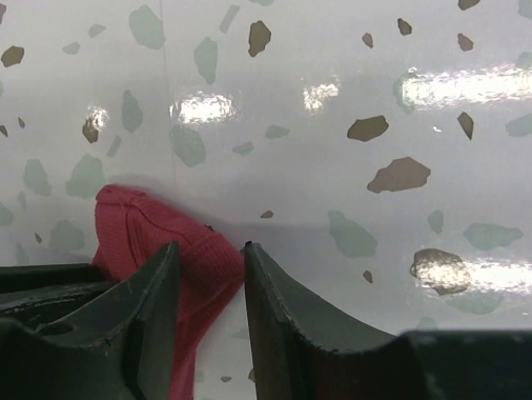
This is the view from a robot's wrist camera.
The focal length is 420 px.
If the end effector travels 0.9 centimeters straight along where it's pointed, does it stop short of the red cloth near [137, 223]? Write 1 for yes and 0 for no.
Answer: 1
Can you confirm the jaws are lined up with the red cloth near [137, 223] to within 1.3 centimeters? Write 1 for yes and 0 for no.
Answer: 0
